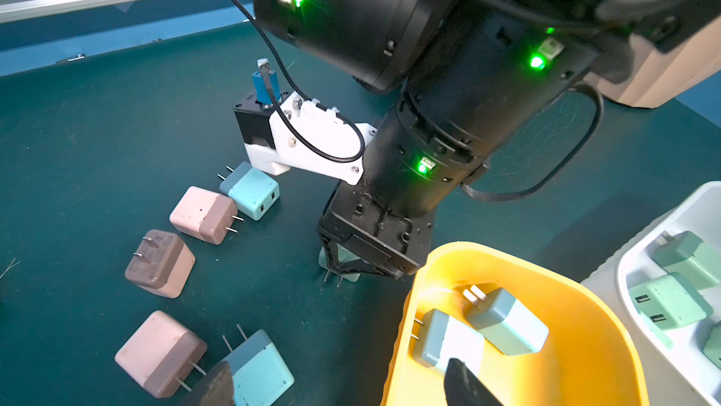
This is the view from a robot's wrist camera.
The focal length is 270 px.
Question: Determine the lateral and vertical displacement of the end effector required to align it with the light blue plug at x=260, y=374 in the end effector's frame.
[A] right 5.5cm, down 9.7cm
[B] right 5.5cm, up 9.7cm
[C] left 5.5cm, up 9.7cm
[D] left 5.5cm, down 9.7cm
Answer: D

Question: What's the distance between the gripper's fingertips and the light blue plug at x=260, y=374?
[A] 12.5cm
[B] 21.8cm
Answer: A

